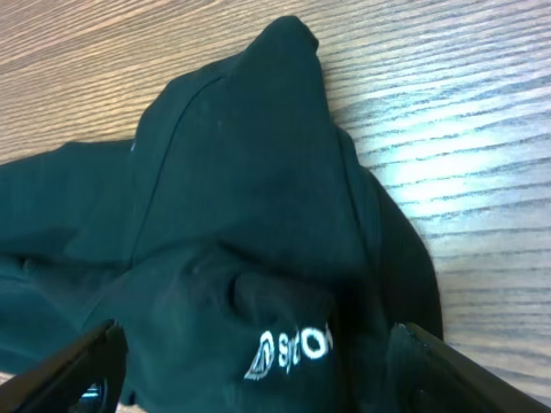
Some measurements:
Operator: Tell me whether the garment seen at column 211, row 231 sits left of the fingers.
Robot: Yep
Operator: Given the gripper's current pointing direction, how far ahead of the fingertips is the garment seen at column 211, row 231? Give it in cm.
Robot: About 11.4 centimetres.
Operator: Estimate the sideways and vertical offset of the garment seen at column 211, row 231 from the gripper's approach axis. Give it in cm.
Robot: Left: 2.6 centimetres, down: 3.0 centimetres.
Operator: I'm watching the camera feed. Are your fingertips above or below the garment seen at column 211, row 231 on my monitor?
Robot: Below.
